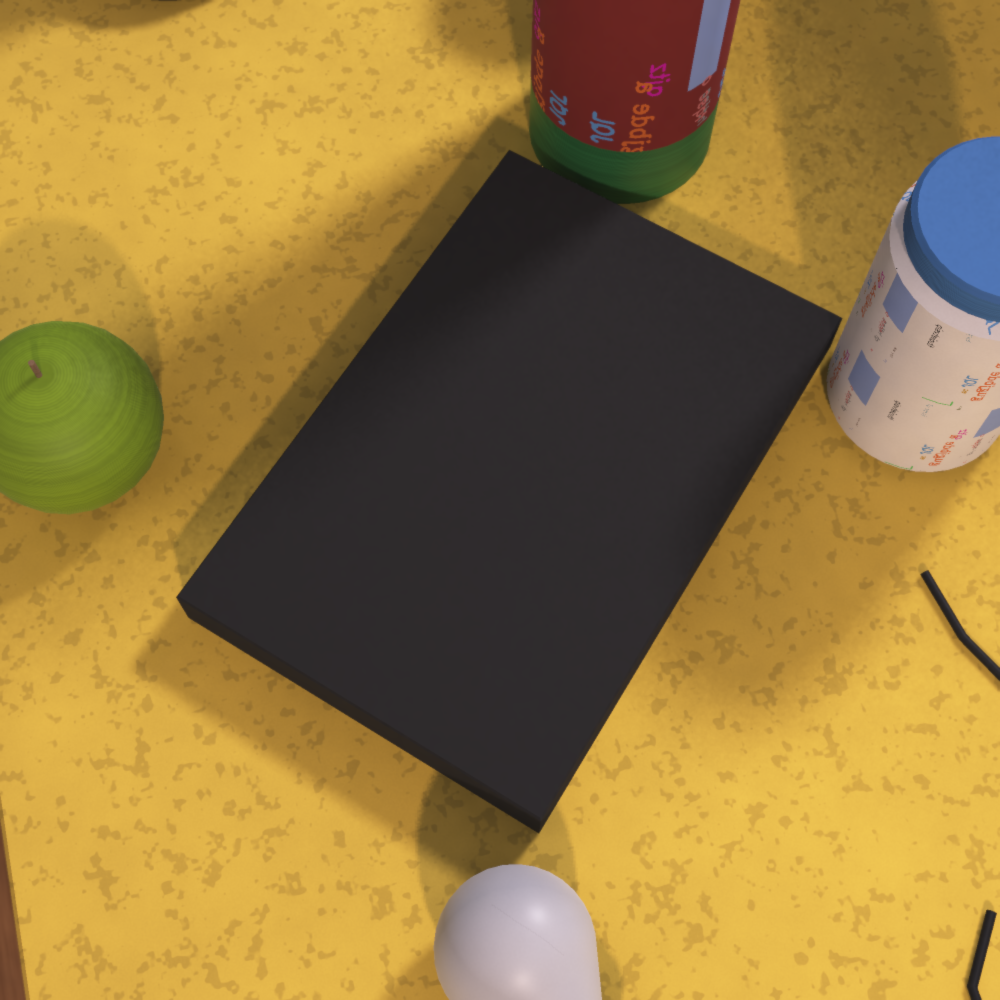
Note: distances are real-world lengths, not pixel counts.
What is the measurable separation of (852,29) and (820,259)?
0.14 meters

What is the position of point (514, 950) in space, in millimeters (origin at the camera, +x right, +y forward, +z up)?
(5, 497, -154)

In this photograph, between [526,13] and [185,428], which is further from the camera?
[526,13]

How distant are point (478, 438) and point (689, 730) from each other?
148 millimetres

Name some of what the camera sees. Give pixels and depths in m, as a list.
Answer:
- box (513, 484): 0.601 m

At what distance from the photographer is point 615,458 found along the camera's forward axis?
606 mm

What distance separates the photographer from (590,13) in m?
0.58

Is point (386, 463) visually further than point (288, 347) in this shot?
No

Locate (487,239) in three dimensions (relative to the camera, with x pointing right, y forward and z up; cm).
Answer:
(-0.6, 64.8, 11.6)

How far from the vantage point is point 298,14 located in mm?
733

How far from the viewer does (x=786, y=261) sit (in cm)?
67.6

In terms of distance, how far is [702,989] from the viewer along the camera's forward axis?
1.798 ft

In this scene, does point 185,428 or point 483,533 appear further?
point 185,428

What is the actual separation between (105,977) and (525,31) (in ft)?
1.57

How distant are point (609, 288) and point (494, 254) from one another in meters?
0.05

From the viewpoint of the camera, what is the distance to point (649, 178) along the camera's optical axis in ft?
2.21

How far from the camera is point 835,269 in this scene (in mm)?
674

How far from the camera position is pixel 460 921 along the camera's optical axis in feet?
1.67
